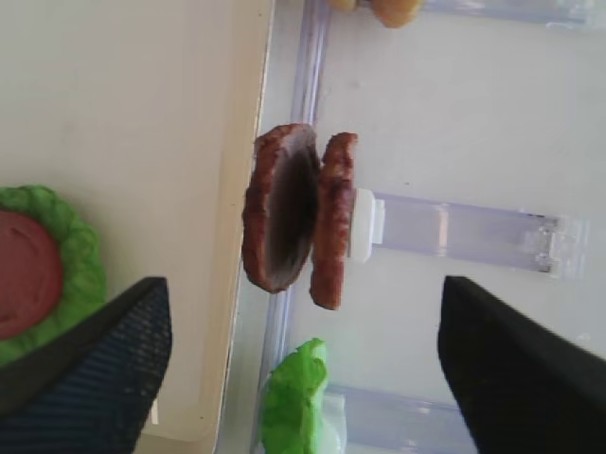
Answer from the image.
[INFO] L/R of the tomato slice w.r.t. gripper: left
